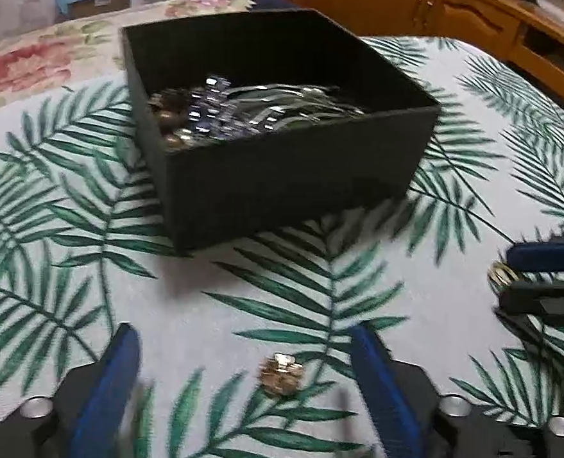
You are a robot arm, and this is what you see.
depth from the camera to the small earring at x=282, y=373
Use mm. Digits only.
134
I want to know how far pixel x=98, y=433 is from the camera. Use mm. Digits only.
72
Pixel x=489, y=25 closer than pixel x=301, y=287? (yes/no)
No.
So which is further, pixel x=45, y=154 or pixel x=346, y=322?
pixel x=45, y=154
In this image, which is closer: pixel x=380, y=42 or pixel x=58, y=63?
pixel x=380, y=42
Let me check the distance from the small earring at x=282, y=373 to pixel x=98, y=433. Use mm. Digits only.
74
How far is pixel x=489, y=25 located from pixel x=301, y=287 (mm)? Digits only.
1339
